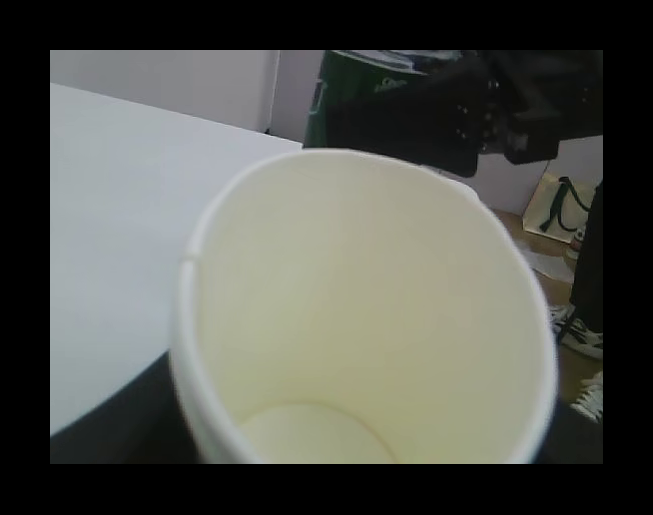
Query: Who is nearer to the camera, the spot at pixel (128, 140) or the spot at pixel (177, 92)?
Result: The spot at pixel (128, 140) is in front.
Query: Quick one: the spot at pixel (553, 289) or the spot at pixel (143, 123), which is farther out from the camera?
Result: It would be the spot at pixel (553, 289).
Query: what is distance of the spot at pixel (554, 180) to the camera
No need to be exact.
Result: Somewhere near 2.0 meters.
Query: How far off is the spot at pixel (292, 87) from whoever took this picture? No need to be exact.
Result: I'd estimate 2.0 meters.
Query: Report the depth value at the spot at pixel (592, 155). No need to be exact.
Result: The depth is 2.0 meters.
